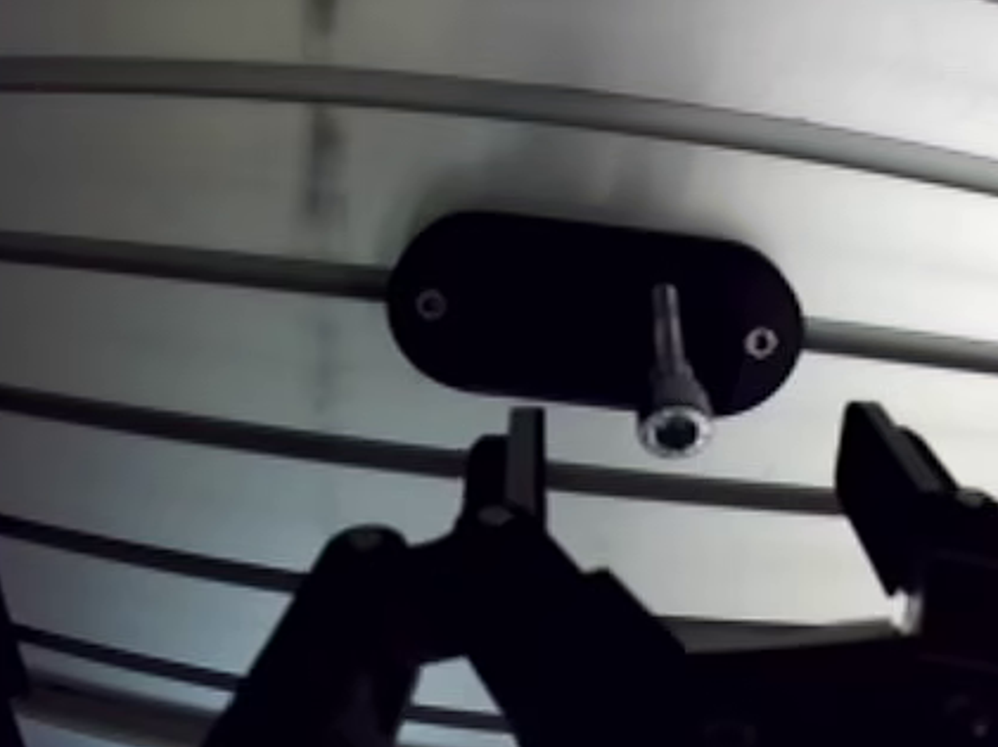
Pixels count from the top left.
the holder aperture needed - 4.6 centimetres
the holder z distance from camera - 21.8 centimetres
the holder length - 10.1 centimetres
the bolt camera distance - 19.3 centimetres
